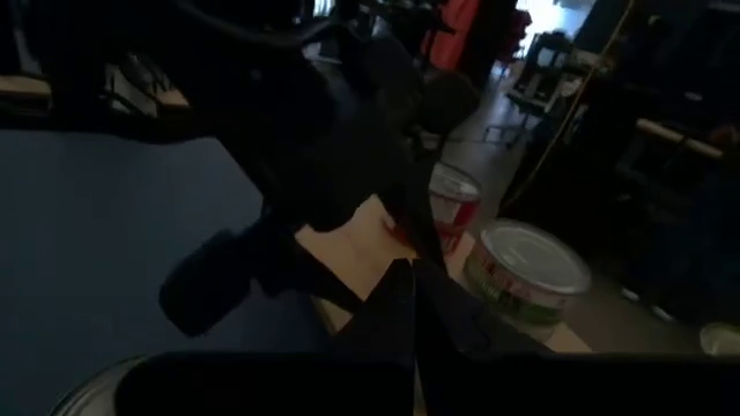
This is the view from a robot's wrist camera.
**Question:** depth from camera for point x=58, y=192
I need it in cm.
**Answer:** 37.3 centimetres

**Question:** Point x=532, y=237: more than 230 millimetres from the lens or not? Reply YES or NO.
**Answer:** YES

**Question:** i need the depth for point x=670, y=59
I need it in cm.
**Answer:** 225.5 centimetres

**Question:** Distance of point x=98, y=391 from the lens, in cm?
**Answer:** 20.1 centimetres

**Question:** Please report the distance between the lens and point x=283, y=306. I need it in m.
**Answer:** 0.322 metres

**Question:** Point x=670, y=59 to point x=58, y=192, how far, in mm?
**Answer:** 2975 millimetres

